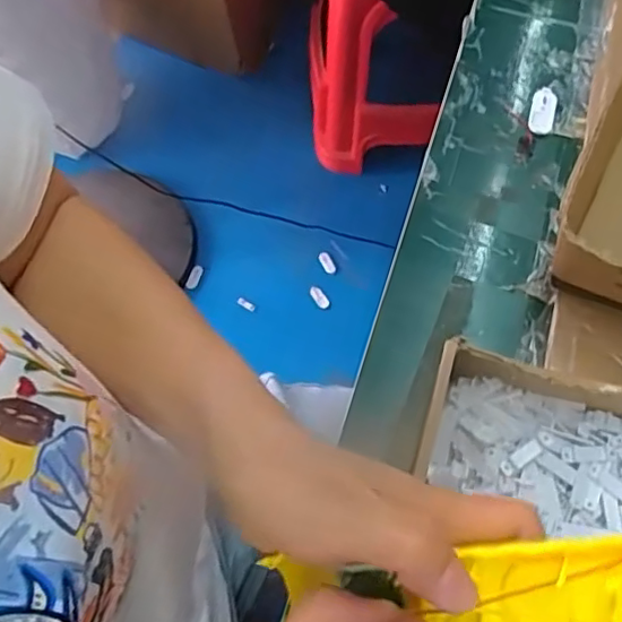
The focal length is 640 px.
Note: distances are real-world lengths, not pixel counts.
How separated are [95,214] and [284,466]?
208 mm

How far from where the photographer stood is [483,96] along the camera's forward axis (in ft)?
1.77

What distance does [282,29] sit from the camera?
1.54m

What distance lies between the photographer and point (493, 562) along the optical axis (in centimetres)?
23.1

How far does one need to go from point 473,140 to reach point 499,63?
96 mm

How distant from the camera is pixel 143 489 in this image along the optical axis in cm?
29.9

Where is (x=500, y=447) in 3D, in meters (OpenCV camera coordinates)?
(0.116, 0.082, 0.370)

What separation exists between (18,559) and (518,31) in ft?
1.84

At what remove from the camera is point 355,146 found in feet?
4.51

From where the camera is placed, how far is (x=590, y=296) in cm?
43.1

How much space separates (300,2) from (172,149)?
0.51m

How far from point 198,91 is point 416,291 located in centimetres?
140.5

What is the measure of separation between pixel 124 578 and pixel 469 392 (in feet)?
0.69

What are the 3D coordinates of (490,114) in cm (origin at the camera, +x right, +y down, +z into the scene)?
(15.8, -17.0, 53.1)

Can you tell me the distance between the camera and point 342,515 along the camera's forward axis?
8.78 inches

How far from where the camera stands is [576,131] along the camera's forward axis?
51.1 centimetres

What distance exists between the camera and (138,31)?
1572mm

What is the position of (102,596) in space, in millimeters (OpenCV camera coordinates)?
(-82, 118, 284)
